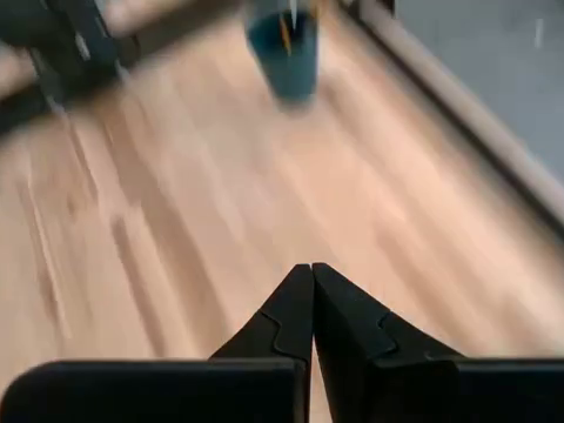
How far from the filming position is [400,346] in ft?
0.200

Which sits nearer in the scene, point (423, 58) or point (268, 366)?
point (268, 366)

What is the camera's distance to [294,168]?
457mm

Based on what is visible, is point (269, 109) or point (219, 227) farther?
point (269, 109)

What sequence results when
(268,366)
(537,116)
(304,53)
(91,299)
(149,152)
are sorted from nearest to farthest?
(268,366) → (304,53) → (91,299) → (149,152) → (537,116)

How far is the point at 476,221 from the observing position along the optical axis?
39.5cm

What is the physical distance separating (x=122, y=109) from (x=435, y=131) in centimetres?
42.1

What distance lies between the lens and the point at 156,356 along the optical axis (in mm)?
396

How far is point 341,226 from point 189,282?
17.9 cm

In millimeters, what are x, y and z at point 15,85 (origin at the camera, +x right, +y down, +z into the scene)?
(-414, -196, 583)

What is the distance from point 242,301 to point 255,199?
0.119 m

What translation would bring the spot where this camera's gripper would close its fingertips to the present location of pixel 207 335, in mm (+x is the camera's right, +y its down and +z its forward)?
(-88, 111, 286)

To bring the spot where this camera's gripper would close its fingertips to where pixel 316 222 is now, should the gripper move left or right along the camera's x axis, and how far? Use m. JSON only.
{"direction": "right", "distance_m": 0.028}

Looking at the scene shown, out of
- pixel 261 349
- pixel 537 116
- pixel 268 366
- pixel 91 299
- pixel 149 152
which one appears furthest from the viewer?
pixel 537 116

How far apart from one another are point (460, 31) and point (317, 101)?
142.8 centimetres

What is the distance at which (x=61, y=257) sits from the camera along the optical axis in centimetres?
46.2

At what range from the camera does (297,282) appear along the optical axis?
3.57 inches

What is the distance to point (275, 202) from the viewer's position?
1.454 ft

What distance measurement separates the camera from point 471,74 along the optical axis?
1.484 meters

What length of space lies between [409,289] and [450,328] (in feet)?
0.165

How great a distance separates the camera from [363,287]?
1.275 feet

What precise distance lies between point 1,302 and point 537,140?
1.559 metres

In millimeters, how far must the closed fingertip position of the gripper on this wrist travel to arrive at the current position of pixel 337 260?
301

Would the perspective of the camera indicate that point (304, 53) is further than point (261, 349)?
Yes

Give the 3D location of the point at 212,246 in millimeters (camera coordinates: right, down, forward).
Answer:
(-80, 39, 434)

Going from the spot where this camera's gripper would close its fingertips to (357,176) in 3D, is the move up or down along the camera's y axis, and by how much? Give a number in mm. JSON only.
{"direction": "up", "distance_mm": 58}

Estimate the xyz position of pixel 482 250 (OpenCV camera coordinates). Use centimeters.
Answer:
(20.1, 4.0, 38.2)
